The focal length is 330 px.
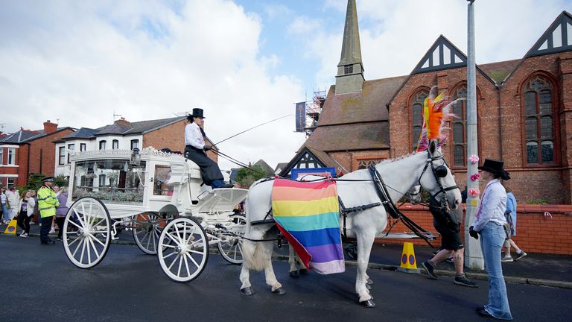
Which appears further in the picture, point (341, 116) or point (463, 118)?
point (341, 116)

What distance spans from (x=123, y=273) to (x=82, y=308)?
1.92 meters

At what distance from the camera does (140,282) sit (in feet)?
18.6

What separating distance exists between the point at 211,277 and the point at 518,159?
1901 centimetres

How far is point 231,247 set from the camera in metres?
6.79

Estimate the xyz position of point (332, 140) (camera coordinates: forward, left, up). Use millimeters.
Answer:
(24234, -3460, 1522)

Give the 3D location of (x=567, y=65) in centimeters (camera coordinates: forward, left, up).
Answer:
(1716, -1483, 504)

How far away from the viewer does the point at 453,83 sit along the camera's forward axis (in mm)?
19828

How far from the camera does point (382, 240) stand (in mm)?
9711

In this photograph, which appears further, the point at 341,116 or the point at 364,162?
the point at 341,116

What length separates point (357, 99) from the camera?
2800 cm

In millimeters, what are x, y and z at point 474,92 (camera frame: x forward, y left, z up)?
(7059, -4071, 1475)

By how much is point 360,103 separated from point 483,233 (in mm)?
24094

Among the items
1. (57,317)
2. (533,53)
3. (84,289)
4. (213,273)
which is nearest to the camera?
(57,317)

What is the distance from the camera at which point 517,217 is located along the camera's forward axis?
8.38 m

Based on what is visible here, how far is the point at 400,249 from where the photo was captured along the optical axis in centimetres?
877

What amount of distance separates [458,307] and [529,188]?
17100 millimetres

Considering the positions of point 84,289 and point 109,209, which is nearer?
point 84,289

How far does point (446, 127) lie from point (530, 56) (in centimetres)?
1869

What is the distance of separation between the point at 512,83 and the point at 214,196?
64.9 ft

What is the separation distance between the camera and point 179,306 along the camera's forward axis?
4.50 m

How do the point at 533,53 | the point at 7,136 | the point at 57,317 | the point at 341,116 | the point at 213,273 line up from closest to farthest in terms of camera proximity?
the point at 57,317
the point at 213,273
the point at 533,53
the point at 341,116
the point at 7,136

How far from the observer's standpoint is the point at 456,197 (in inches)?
179
